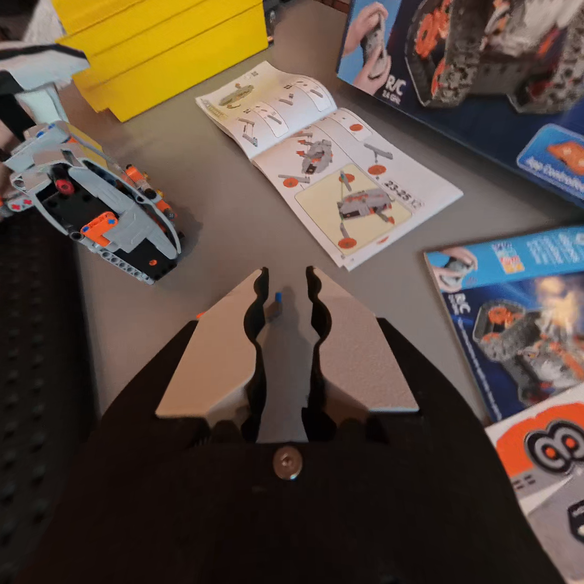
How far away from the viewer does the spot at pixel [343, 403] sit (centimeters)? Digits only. 6.7
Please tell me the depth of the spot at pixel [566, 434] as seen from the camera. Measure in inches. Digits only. 5.3
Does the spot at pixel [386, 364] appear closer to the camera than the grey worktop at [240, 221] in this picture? Yep.
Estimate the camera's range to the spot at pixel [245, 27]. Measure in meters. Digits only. 0.361
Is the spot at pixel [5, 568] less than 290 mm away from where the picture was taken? Yep.
